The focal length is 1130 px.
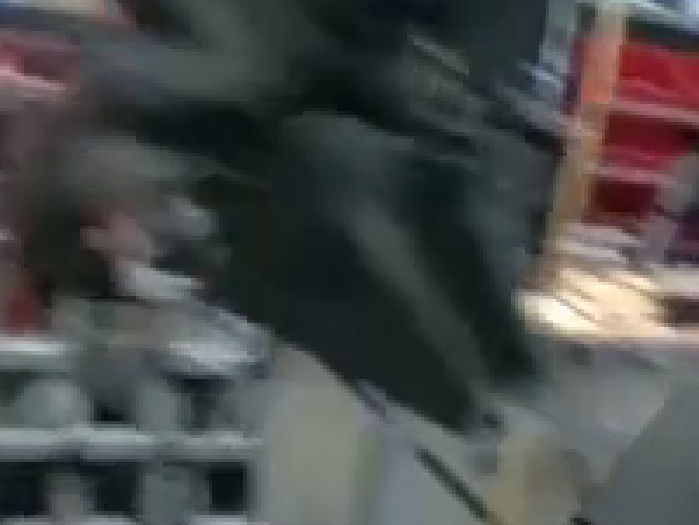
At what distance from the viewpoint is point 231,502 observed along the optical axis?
2.31 metres

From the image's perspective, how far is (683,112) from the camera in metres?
5.04

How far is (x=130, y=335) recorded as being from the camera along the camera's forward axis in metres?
2.23

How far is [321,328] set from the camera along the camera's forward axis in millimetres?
285

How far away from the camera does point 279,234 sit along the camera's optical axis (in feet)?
0.92

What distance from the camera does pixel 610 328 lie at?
2.45m

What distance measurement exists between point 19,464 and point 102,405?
16.7cm

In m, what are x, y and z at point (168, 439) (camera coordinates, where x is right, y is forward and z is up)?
(-0.309, 2.220, -0.324)

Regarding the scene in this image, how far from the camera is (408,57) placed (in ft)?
1.01

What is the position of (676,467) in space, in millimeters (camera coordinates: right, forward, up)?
(24, 81, -15)

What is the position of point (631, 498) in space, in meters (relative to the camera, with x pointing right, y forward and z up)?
(0.019, 0.076, -0.016)

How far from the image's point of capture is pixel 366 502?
8.787ft

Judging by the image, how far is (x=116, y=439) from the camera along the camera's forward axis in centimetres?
218.3
